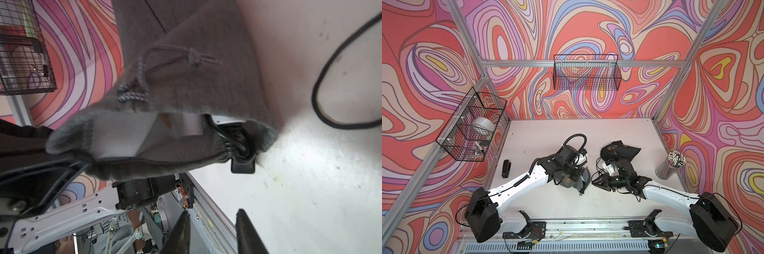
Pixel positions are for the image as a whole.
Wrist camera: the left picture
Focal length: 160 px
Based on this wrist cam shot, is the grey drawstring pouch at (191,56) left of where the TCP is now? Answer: Yep.
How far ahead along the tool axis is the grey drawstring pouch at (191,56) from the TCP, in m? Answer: Roughly 0.052m.
